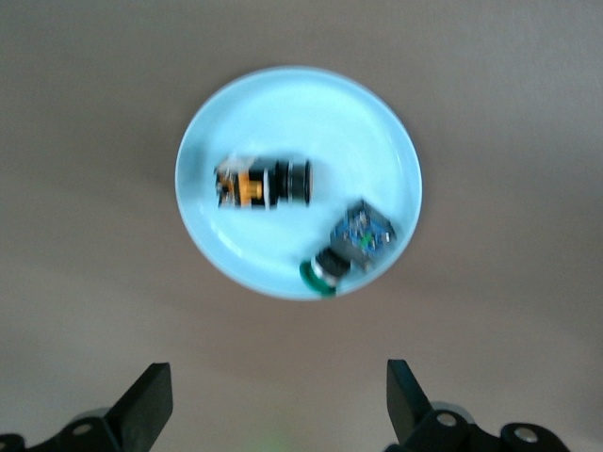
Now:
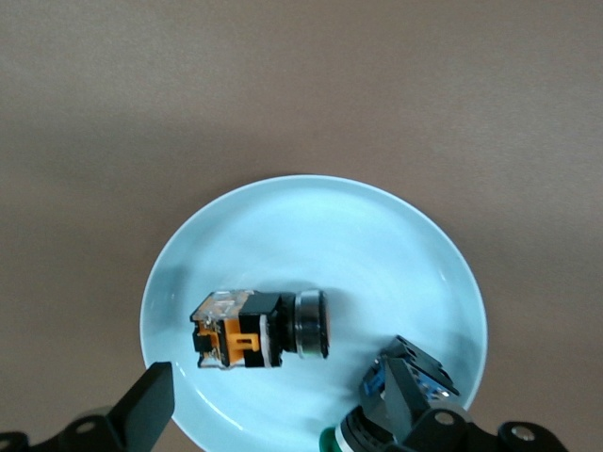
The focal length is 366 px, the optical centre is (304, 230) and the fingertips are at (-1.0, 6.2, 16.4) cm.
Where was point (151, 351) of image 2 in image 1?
[182, 194]
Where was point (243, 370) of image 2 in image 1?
[249, 212]
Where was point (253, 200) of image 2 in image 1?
[261, 87]
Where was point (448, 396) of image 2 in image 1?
[389, 241]
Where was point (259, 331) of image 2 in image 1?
[262, 183]
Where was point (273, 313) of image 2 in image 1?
[273, 172]
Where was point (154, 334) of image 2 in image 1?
[185, 182]
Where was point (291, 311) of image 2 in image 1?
[285, 172]
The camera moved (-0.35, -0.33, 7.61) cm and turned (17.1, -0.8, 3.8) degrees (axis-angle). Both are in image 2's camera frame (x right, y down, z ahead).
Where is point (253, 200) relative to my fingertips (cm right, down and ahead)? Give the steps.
In image 1: (261, 87)
Lens distortion: small, but the parallax is too slight for a reliable depth
Depth by eye: about 18.9 cm
Right of the camera = (x - centre x) * depth / focal length = (253 - 304) * 18.9 / 366 = -2.6 cm
Down from the camera = (y - centre y) * depth / focal length = (200 - 230) * 18.9 / 366 = -1.5 cm
From the fingertips = (right, down, depth) - fingertips = (-2.6, -1.5, 18.9) - (-1.0, 6.2, 16.4) = (-1.6, -7.7, 2.5) cm
Between the fingers? no
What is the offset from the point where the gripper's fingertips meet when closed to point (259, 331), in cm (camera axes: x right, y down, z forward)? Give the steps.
In image 1: (262, 183)
Lens distortion: small
With the camera's turn undone = (262, 183) rotated by (-17.1, 0.8, -3.8) degrees = (268, 296)
Parallax in y = 296 - 331 = -35 px
Pixels from centre = 296 - 230 = 66 px
Depth = (focal length * move down - pixels from centre * move ahead) / parallax = (366 * (-0.33) - 66 * 7.61) / (-35) = (-120.78 - 502.26) / (-35) = -623.04 / (-35) = 17.8 cm
Right of the camera = (x - centre x) * depth / focal length = (259 - 304) * 17.8 / 366 = -2.2 cm
Down from the camera = (y - centre y) * depth / focal length = (331 - 230) * 17.8 / 366 = 4.9 cm
From the fingertips = (right, down, depth) - fingertips = (-2.2, 4.9, 17.8) - (-1.0, 6.2, 16.4) = (-1.2, -1.3, 1.4) cm
Between the fingers? maybe
